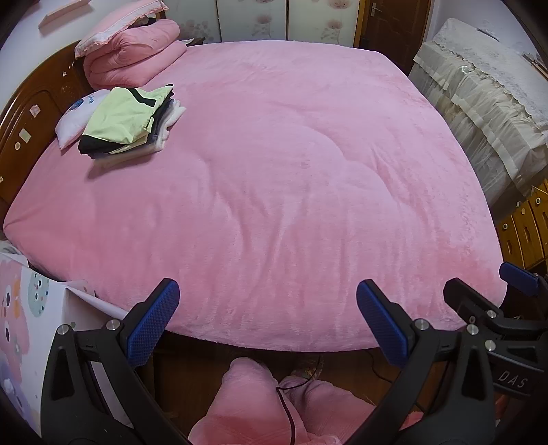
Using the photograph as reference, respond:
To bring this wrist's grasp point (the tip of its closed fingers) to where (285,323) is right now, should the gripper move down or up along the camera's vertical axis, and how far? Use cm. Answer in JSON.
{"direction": "down", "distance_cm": 12.9}

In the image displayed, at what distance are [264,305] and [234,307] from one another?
0.05 meters

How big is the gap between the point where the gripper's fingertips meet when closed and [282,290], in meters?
0.22

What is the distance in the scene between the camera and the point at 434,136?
1.899 ft

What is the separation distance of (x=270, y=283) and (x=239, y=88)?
0.72 m

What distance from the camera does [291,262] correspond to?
36.1cm

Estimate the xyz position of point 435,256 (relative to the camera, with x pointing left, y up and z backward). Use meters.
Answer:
(-0.352, -0.077, -0.351)

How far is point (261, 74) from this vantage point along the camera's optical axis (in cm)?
77.7

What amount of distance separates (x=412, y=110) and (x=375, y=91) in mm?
181

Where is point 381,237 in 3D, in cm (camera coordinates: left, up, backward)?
(-21.6, -3.2, -37.8)

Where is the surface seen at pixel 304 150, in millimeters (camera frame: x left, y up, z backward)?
(-82, 174, -499)

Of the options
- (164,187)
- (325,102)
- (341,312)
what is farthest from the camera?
(325,102)

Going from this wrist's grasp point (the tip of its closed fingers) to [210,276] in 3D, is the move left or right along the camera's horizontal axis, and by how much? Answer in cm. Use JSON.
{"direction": "left", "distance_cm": 10.6}

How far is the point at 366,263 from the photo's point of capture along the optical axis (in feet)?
1.16

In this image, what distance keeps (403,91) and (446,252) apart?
0.89 meters

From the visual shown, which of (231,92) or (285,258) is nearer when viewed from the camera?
(285,258)

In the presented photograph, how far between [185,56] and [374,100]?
1265mm

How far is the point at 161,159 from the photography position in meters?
0.50

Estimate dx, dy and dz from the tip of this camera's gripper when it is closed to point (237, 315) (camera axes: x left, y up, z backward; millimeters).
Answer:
(55, -118, -187)

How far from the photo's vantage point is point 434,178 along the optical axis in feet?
1.51

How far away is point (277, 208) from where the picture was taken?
0.42 m

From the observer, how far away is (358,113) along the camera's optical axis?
0.60 m

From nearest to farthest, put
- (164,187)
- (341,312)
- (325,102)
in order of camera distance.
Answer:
1. (341,312)
2. (164,187)
3. (325,102)

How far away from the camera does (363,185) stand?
444 millimetres

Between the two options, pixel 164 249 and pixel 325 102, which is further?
pixel 325 102

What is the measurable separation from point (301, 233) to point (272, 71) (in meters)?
0.81

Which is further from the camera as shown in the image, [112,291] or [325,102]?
[325,102]
